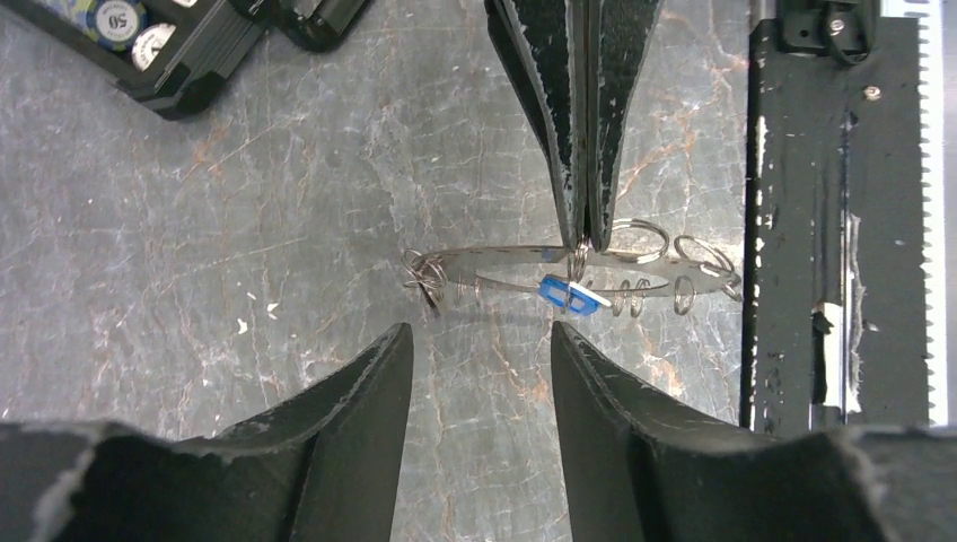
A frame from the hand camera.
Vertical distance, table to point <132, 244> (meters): 0.00
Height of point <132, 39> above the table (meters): 0.04
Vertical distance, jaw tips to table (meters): 0.19
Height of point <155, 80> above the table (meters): 0.06
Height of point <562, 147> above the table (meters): 0.23
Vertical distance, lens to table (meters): 0.34
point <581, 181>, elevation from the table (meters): 0.22
